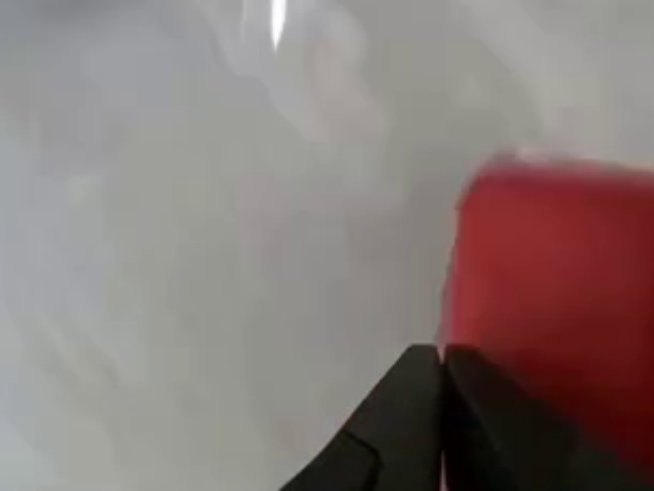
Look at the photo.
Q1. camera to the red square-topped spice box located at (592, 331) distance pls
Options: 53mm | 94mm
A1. 94mm

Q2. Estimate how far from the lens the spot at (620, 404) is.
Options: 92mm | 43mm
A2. 92mm

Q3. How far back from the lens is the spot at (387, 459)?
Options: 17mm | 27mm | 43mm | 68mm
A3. 68mm

